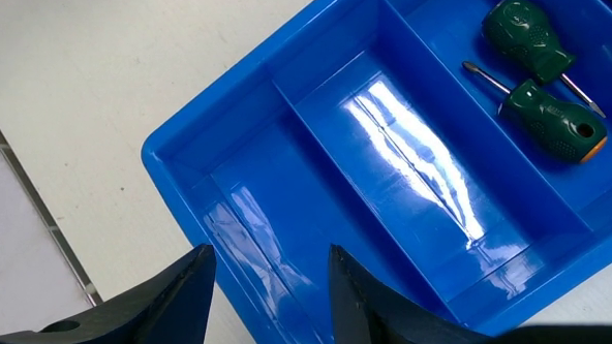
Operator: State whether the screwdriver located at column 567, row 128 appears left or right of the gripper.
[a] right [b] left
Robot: [a] right
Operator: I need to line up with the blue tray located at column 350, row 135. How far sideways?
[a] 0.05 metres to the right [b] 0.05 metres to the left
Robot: [a] 0.05 metres to the right
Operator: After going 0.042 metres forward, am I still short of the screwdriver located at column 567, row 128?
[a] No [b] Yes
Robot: [b] Yes
